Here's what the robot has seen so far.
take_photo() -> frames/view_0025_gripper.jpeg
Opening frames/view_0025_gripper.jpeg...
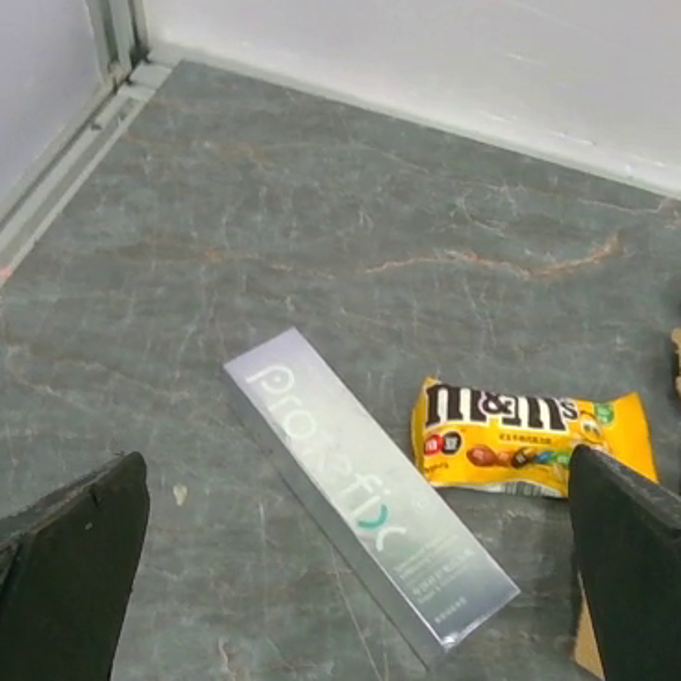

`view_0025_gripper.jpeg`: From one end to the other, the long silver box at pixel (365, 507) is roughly 0.167 meters.
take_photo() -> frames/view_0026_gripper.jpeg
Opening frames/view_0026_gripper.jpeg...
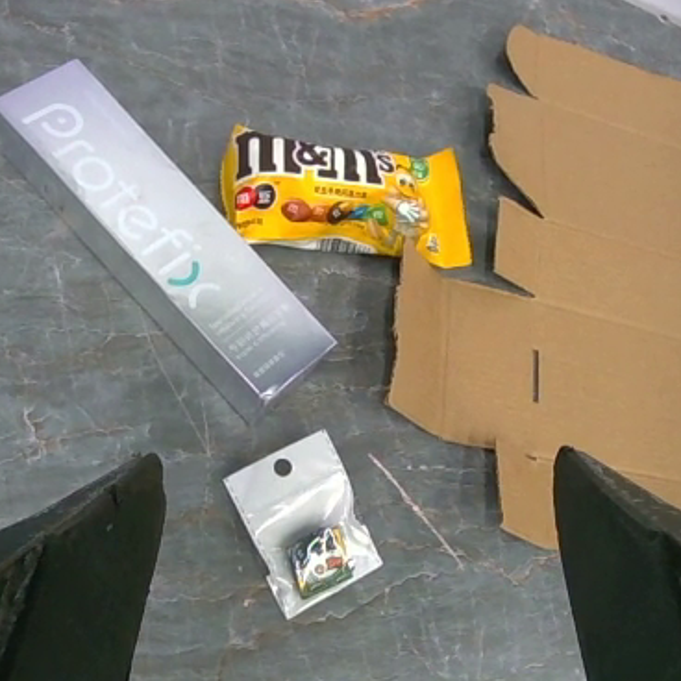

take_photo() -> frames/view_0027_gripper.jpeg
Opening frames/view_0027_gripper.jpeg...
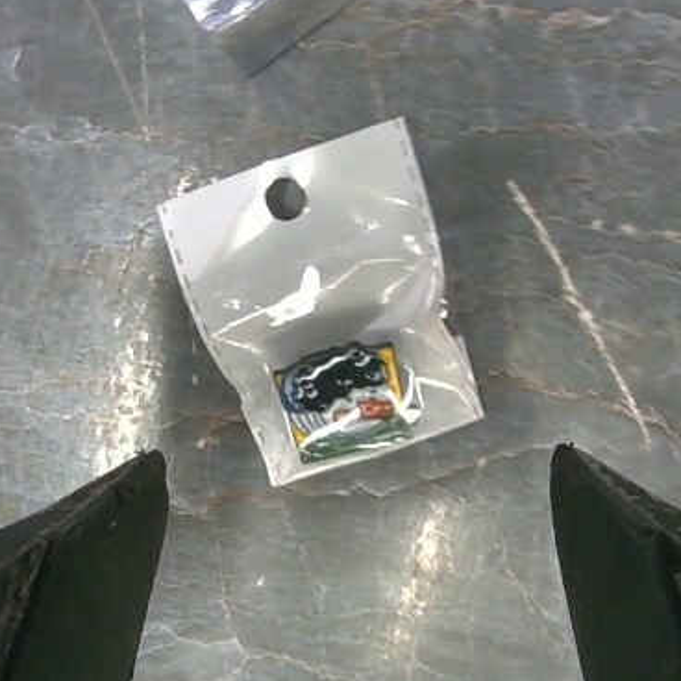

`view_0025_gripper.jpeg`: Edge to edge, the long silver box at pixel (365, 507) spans 0.053 meters.
